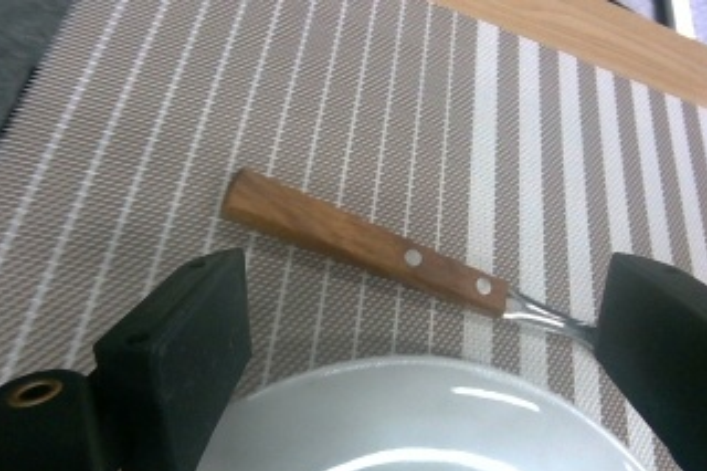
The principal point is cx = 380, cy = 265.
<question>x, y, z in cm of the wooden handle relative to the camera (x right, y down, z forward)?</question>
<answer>(-3.6, -1.9, 14.7)</answer>
